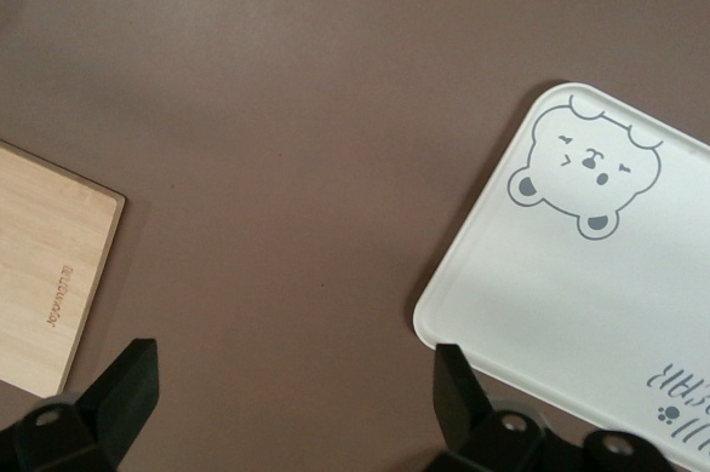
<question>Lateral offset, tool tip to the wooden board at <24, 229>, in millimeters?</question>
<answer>276mm to the left.</answer>
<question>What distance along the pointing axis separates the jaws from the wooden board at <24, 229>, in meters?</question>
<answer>0.278m.</answer>
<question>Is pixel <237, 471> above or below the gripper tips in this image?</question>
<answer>Below.</answer>
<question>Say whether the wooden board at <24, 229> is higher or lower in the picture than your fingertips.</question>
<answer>Higher.</answer>
